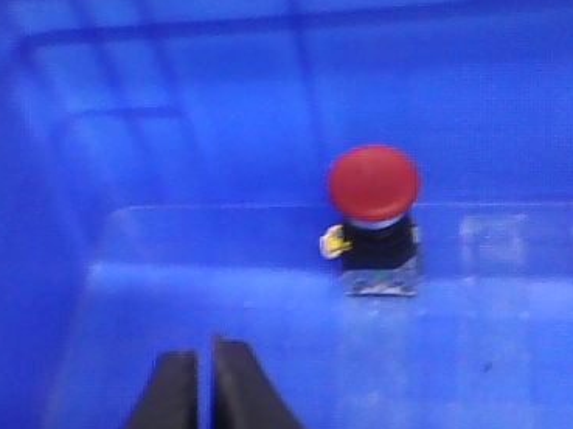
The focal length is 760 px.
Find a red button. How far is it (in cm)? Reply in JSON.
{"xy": [375, 179], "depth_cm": 30.9}
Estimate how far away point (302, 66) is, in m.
0.325
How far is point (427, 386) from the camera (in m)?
0.326
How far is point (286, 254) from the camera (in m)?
0.384
